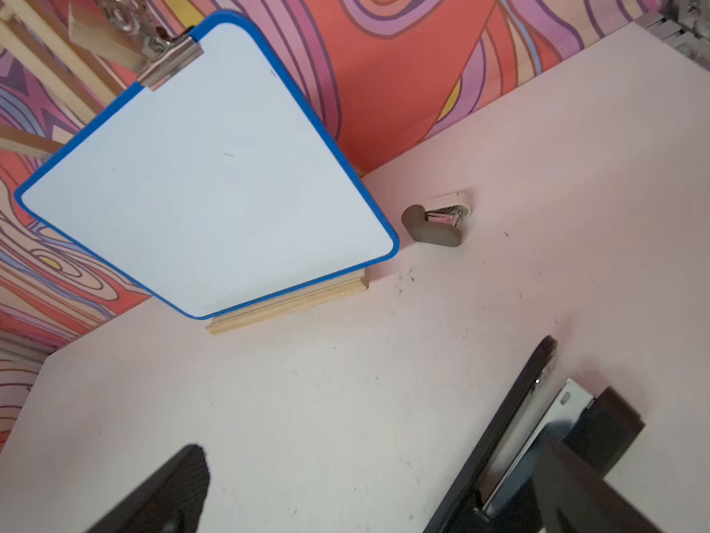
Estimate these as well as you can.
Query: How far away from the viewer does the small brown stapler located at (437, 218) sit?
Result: 36.4 cm
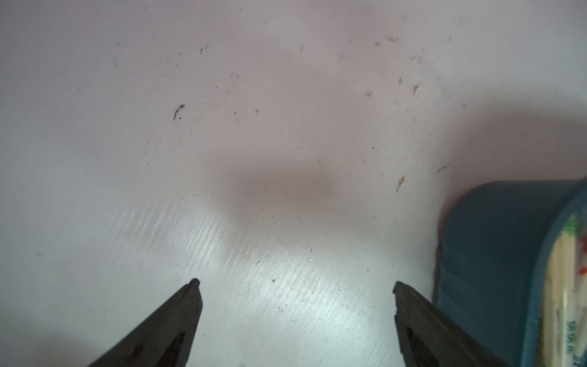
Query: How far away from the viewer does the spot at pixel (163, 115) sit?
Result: 12.7 cm
